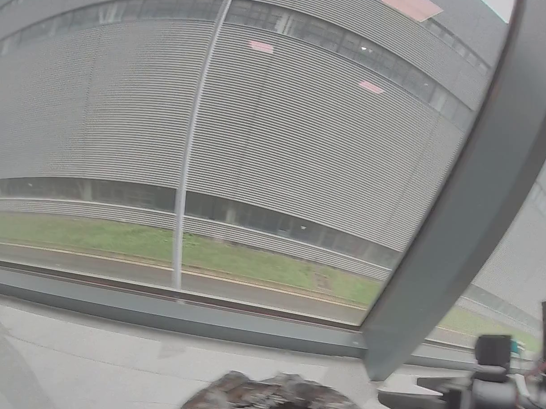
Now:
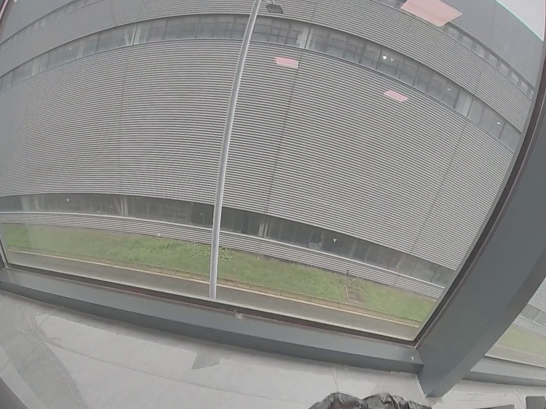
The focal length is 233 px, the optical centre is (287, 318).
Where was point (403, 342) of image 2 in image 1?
[350, 327]
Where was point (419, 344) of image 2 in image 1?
[364, 329]
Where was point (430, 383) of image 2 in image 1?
[374, 367]
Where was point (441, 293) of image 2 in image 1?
[388, 278]
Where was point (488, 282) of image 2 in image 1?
[427, 269]
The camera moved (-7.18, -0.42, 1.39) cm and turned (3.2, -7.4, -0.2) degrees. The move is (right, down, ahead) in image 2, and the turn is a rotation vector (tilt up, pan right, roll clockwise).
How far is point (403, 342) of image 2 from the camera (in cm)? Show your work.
In image 1: (350, 327)
Lens distortion: too large to triangulate
Depth ~ 61.3 cm
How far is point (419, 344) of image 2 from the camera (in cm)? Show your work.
In image 1: (364, 329)
Lens distortion: too large to triangulate
Depth ~ 59.9 cm
